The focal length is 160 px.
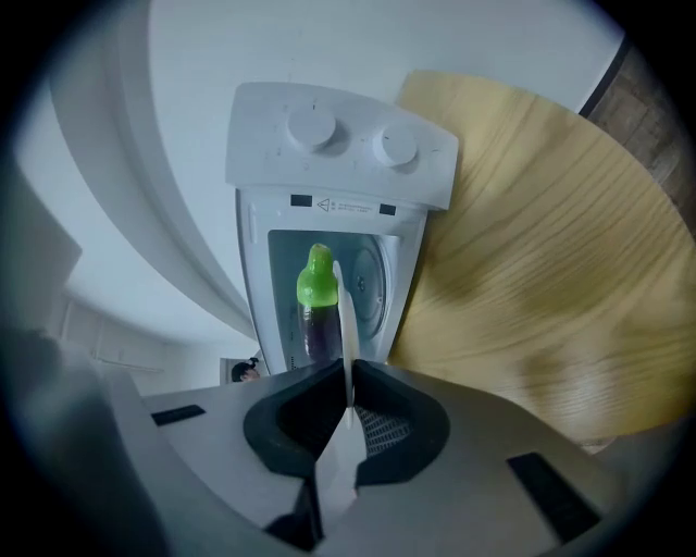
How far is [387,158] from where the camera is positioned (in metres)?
0.132

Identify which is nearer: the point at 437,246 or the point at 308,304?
the point at 308,304

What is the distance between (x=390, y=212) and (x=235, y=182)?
17.3cm

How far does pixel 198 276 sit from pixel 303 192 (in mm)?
889

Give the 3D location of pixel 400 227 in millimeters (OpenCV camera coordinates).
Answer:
(67, -68, 212)

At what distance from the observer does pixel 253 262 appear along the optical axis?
0.172 m

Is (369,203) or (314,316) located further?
(369,203)

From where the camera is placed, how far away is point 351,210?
183 mm

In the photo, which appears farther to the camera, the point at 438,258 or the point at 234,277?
the point at 234,277

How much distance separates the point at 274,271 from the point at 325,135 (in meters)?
0.155

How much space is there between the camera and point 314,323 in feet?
0.372

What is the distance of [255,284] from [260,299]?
0.071 ft

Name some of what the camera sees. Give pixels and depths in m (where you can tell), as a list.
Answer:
- eggplant (317, 311): 0.111 m
- plate (345, 316)

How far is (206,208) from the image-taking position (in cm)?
40.9

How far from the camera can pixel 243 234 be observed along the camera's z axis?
157 mm

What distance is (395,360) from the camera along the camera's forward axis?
346mm

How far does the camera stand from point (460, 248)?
0.185 metres

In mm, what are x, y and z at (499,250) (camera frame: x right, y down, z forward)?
(156, -28, 136)
